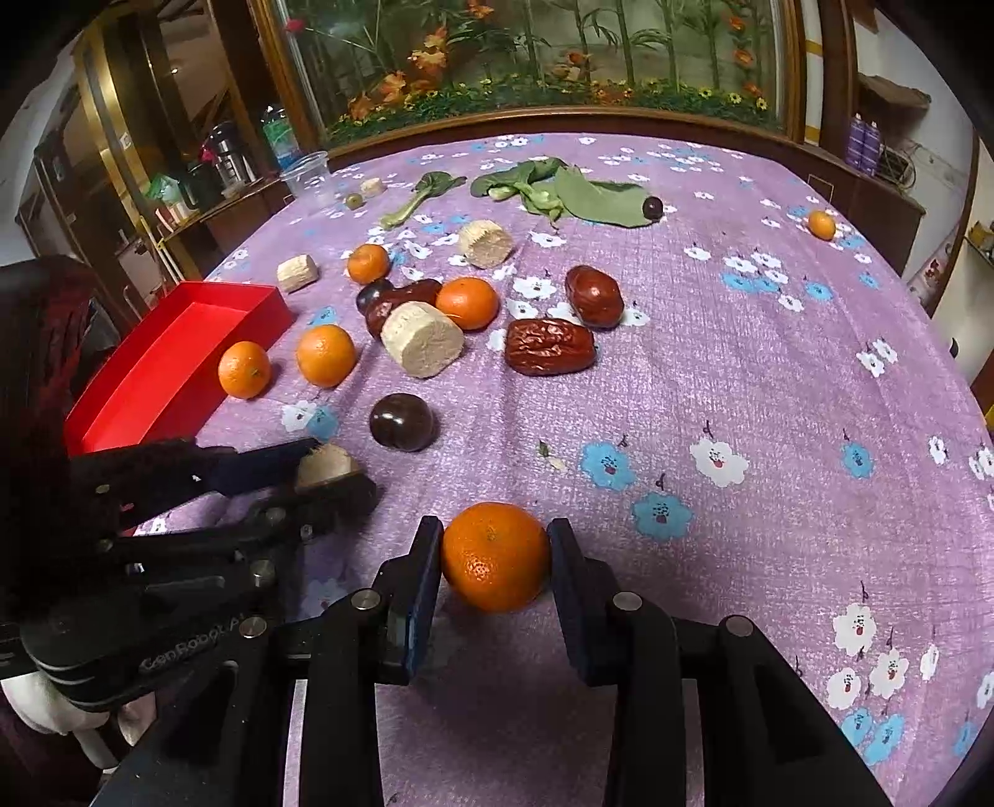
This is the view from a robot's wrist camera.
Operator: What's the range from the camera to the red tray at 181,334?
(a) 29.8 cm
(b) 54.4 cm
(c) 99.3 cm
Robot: a
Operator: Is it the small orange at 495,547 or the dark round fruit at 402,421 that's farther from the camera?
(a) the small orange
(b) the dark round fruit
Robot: b
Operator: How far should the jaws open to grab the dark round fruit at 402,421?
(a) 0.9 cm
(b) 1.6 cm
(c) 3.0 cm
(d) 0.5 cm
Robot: c
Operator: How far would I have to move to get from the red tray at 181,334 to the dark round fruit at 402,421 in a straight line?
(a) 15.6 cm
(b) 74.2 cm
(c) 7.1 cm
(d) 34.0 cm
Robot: d
